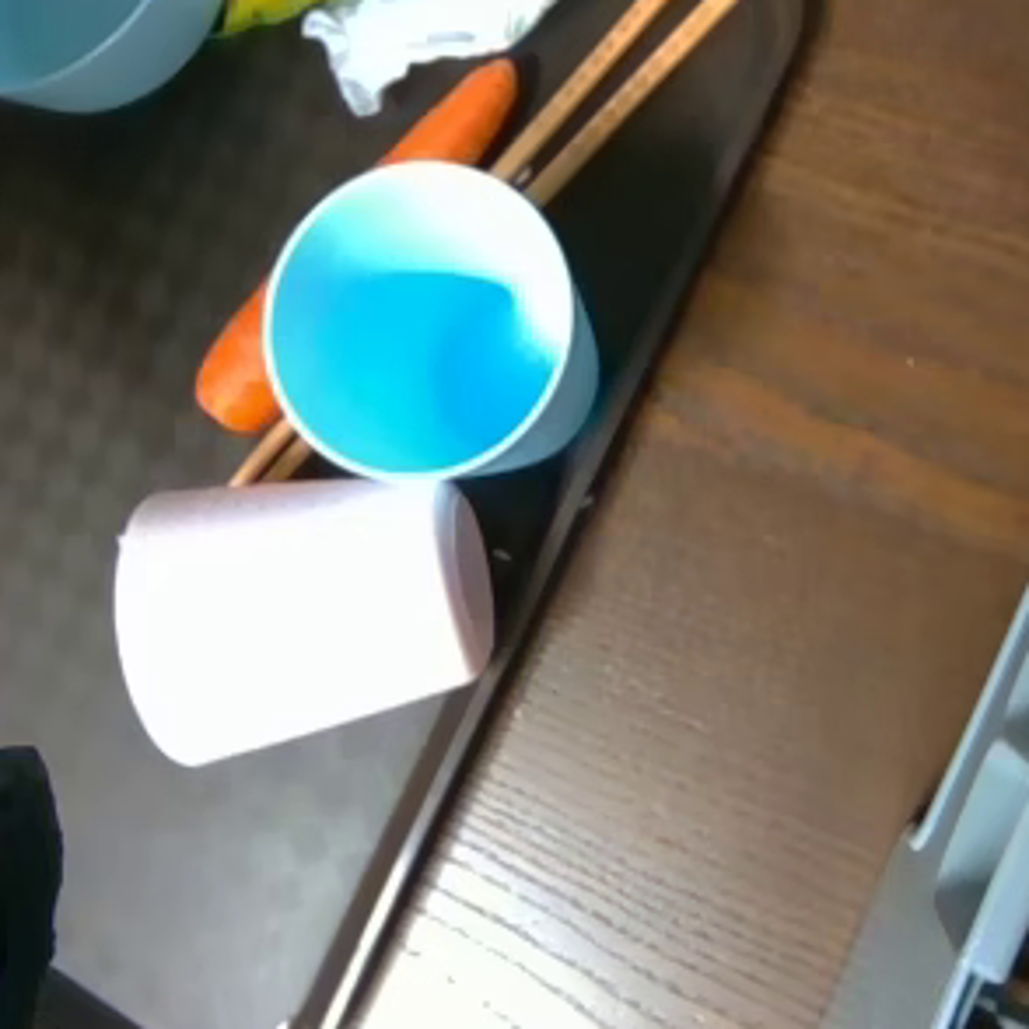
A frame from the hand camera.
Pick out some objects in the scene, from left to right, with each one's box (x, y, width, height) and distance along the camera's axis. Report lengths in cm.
1. orange carrot: [196, 56, 322, 378], 33.9 cm
2. light blue cup: [262, 161, 336, 322], 32.9 cm

